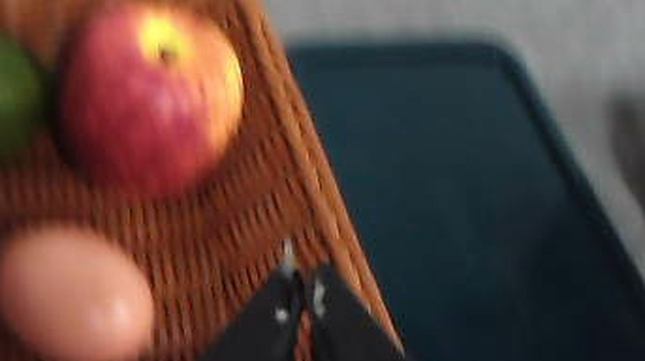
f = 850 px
The physical width of the apple comes out to seven centimetres.
The segment joining the egg seen at (70, 294) and the apple seen at (149, 83) has a length of eight centimetres.
